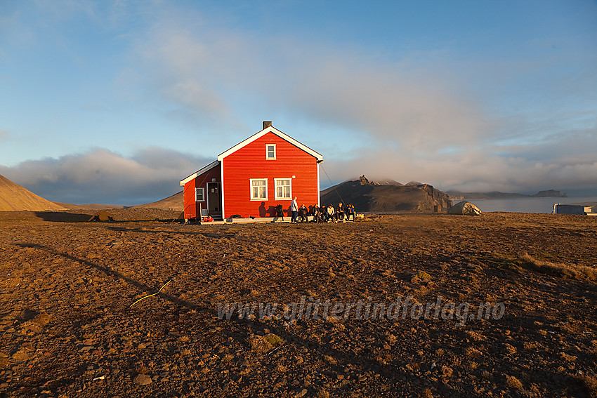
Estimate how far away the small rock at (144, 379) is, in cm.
460.5
